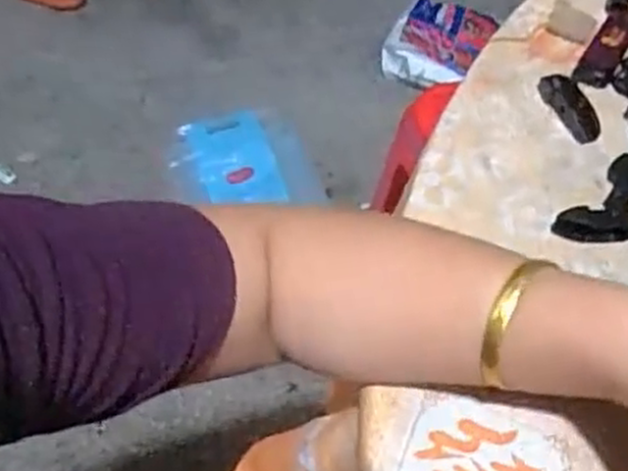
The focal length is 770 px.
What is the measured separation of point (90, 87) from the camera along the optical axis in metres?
1.512

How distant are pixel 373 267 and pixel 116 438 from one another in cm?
86.4

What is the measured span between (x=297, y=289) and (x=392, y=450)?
3.23 inches

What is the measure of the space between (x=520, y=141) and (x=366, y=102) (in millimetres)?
1115

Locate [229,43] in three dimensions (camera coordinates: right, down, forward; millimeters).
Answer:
(-163, -374, 1512)

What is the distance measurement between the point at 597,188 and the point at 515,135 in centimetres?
5.7

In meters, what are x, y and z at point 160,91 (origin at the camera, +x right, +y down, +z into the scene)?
(-0.299, -0.282, 1.529)

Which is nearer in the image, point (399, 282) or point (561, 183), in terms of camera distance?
point (399, 282)

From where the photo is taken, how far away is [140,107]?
1532mm

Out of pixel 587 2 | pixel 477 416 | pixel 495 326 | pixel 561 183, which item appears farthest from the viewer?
pixel 587 2

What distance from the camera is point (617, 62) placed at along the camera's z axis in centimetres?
48.4

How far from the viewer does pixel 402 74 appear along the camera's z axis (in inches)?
59.90

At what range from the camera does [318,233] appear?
1.116ft

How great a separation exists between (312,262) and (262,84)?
4.073ft

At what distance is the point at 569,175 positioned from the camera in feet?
1.420

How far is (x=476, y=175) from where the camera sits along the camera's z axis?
0.434 m

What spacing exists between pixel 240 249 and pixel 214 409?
805 mm

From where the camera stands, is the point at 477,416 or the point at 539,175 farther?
the point at 539,175

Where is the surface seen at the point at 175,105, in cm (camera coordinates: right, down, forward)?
(-27.1, -25.6, 153.2)

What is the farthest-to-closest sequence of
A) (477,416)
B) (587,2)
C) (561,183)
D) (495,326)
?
1. (587,2)
2. (561,183)
3. (477,416)
4. (495,326)

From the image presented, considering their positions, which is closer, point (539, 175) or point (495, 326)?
point (495, 326)

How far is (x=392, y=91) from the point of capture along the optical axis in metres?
1.536

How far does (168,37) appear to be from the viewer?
4.985 feet
